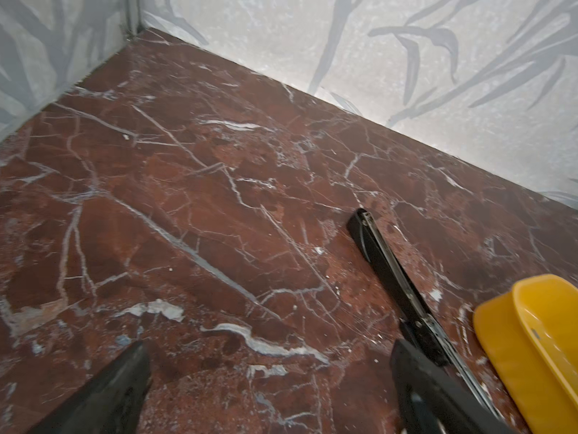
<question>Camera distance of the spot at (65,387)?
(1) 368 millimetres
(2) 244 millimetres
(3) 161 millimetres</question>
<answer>3</answer>
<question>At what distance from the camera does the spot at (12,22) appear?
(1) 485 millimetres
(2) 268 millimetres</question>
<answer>2</answer>
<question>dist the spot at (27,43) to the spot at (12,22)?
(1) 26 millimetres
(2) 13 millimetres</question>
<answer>1</answer>
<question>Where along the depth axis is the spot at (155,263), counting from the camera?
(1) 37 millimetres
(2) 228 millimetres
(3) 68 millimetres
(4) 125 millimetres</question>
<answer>2</answer>
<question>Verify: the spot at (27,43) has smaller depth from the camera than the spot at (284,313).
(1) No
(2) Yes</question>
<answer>1</answer>
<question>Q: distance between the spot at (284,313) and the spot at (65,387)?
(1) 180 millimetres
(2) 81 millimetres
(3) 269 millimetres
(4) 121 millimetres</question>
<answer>1</answer>
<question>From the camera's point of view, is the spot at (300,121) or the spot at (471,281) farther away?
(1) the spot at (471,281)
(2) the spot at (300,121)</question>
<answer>2</answer>
